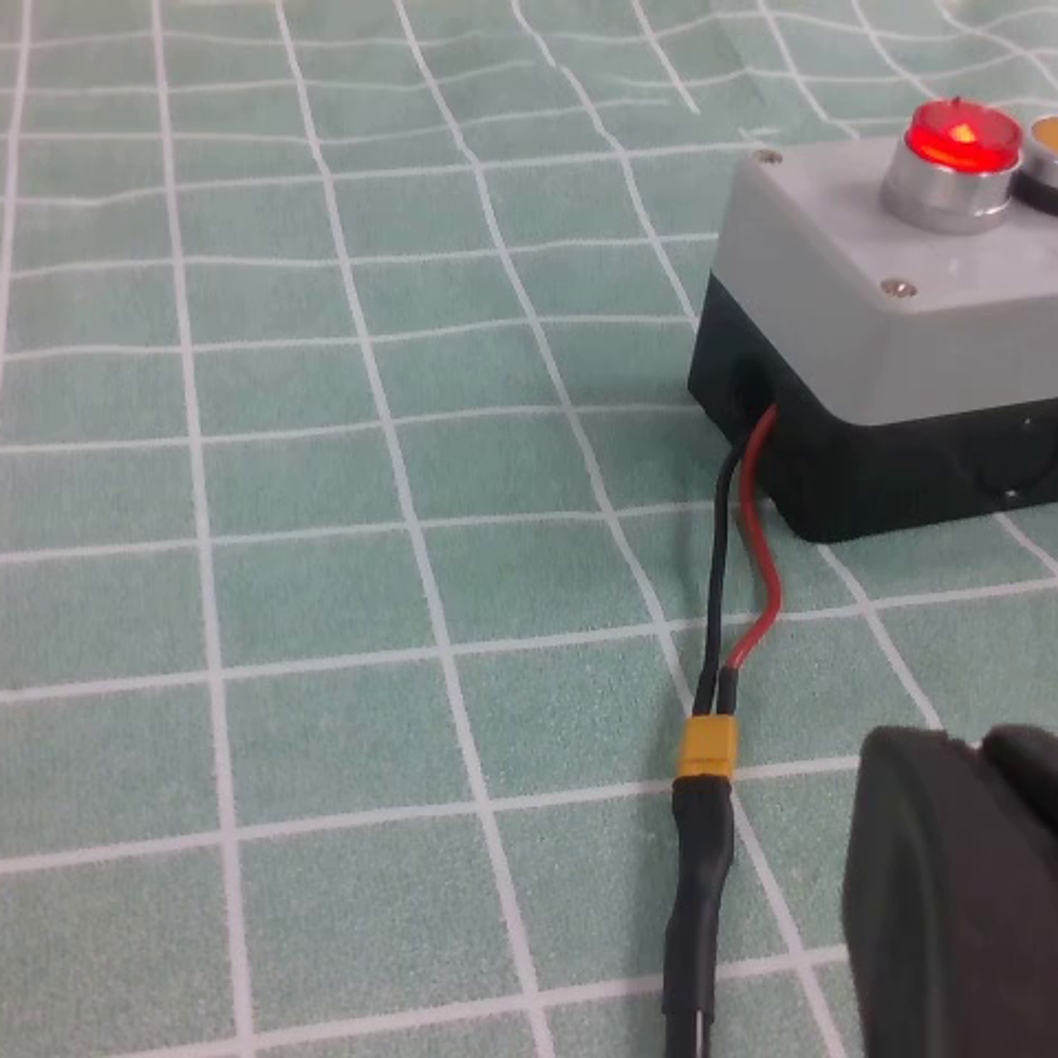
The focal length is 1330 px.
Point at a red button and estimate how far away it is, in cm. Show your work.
Position in the image: (970, 137)
Endpoints: (912, 119), (1017, 153)
Apparent span = sqrt((1017 - 912)^2 + (153 - 119)^2) = 110 px
Actual span ≈ 2.3 cm
Depth = focal length * actual span / apparent span = 1330 * 2.3 / 110 = 27.8 cm
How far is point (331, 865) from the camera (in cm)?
24.4
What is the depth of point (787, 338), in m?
0.304
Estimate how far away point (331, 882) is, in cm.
24.2
